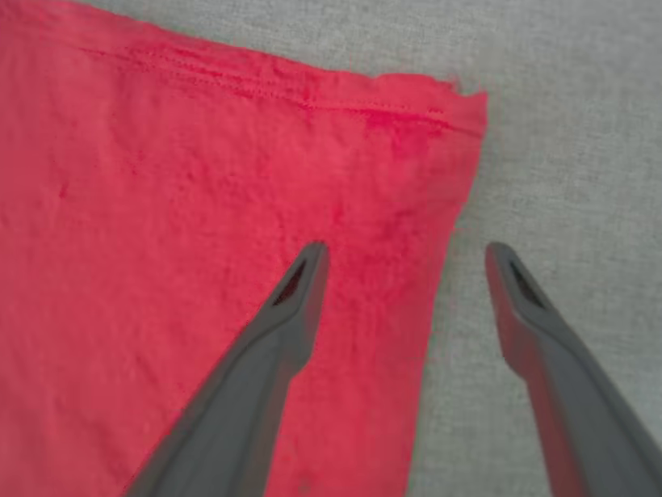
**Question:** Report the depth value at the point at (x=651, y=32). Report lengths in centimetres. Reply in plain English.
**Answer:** The distance between the lens and the point at (x=651, y=32) is 15.3 centimetres.

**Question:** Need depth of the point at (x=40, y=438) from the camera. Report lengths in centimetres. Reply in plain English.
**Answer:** From the viewpoint of this photo, the point at (x=40, y=438) is 19.3 centimetres away.

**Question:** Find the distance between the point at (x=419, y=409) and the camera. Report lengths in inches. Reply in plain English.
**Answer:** The camera is separated from the point at (x=419, y=409) by 6.5 inches.

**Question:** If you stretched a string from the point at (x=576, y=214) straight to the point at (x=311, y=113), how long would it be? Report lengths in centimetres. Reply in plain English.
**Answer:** The 3D distance between the point at (x=576, y=214) and the point at (x=311, y=113) comes to 12.4 centimetres.

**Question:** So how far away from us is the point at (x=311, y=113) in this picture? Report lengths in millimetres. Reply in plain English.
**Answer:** The z-distance from the camera to the point at (x=311, y=113) is 174 millimetres.

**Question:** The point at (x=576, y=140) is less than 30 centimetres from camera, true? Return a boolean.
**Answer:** true

